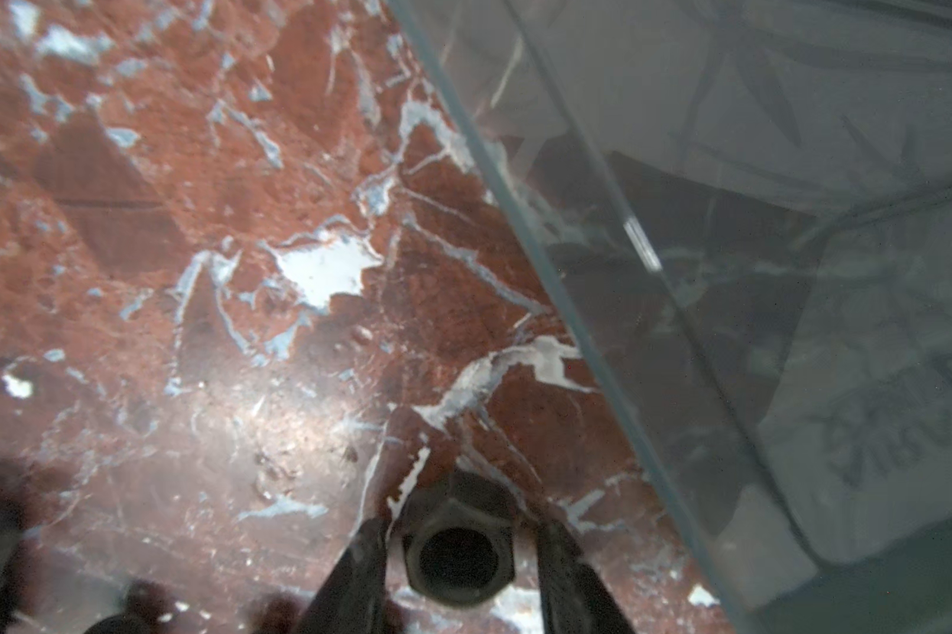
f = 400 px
In this image, is the black nut near (457, 518) less than 1 inch from the tips of the fingers?
Answer:
Yes
